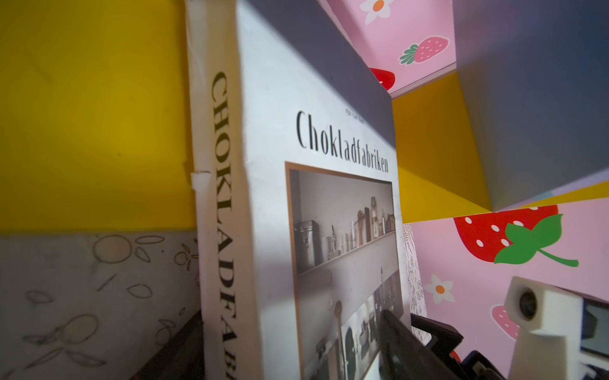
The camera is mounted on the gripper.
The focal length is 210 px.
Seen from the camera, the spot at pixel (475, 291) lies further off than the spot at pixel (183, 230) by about 377mm.
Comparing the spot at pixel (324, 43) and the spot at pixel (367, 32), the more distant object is the spot at pixel (367, 32).
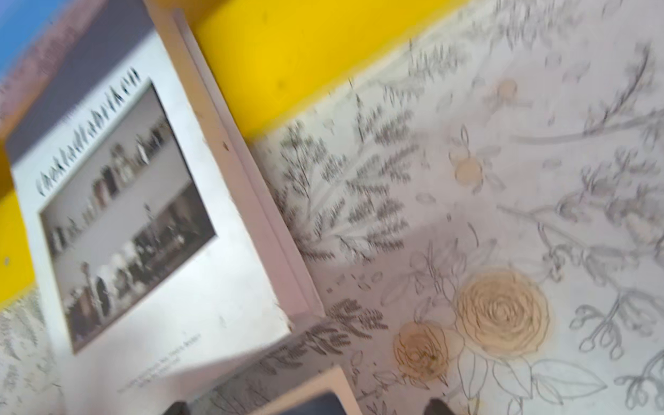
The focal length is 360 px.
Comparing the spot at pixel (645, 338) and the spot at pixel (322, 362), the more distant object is the spot at pixel (322, 362).
